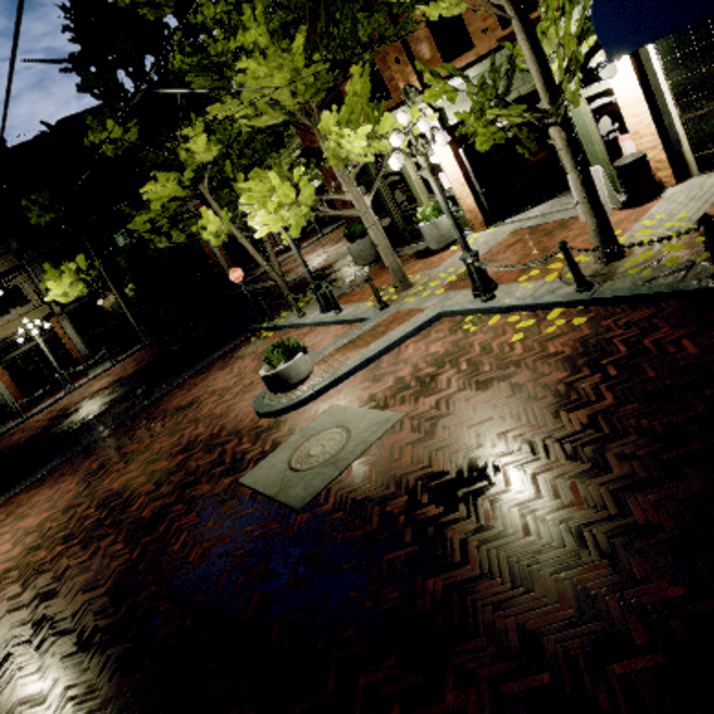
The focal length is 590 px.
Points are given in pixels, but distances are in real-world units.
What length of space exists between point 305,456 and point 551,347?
3920 millimetres

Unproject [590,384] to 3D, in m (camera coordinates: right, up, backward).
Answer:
(2.75, -0.30, -7.00)

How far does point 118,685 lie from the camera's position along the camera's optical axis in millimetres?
6428

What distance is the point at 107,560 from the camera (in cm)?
922

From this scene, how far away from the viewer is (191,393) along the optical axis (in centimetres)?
1582

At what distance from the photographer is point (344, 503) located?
736 centimetres

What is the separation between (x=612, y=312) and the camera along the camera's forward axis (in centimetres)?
829

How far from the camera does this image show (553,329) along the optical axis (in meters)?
8.70

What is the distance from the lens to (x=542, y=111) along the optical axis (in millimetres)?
8452

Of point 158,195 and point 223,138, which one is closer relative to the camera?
point 158,195

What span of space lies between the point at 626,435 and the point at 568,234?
7046mm

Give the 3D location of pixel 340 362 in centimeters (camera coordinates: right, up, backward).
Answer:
(-33, -7, -1172)

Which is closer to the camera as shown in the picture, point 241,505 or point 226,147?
point 241,505

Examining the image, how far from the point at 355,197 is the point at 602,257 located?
19.2 ft

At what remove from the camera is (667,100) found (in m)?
10.7

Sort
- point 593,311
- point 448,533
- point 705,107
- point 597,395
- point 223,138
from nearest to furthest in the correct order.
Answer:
point 448,533
point 597,395
point 593,311
point 705,107
point 223,138

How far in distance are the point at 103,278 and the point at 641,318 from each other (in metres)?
29.3

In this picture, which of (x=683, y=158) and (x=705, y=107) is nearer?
(x=705, y=107)

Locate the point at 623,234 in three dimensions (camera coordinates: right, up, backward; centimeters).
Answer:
(478, 223, -1041)

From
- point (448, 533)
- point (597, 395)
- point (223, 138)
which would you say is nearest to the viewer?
point (448, 533)

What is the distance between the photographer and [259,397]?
12152 mm

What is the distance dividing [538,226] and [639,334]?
21.8ft

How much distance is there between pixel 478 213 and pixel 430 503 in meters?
10.6
